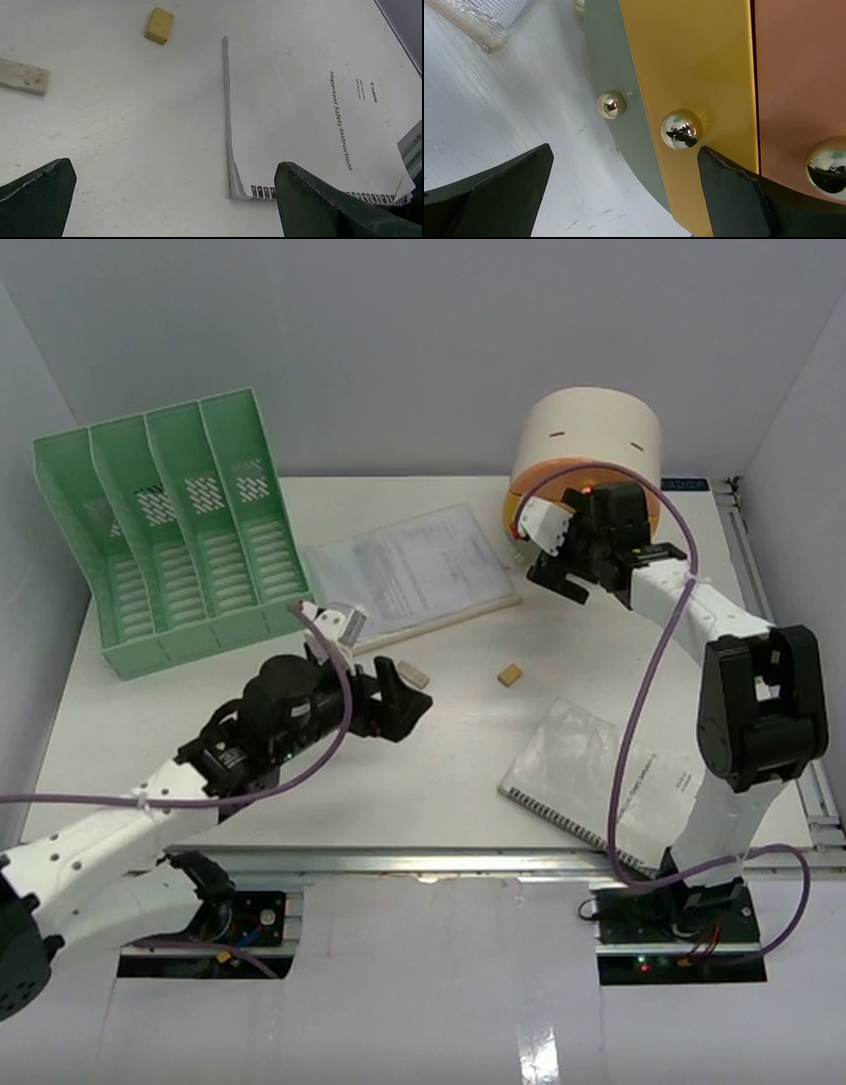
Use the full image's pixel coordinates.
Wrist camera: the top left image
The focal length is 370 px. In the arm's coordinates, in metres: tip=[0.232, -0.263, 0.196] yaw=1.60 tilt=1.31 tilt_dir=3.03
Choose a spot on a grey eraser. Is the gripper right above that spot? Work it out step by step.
Grey eraser: pixel (10, 75)
Spot straight below the gripper: (77, 222)
Error right in the image ≈ -0.069 m
Error up in the image ≈ 0.108 m
Image right, in the arm's axes = (cos(yaw), sin(yaw)) = (cos(1.60), sin(1.60)) = (-0.029, 1.000)
Image up, in the arm's axes = (-sin(yaw), cos(yaw)) = (-1.000, -0.029)
Move = error right × image right + error up × image up = -0.069 × (-0.029, 1.000) + 0.108 × (-1.000, -0.029) = (-0.106, -0.072) m
Target = tip + move = (0.232, -0.263) + (-0.106, -0.072) = (0.126, -0.335) m
Distance to move = √((-0.106)² + (-0.072)²) = 0.128 m
Lined up (within 0.02 m)? 0.128 ≥ 0.02, so no
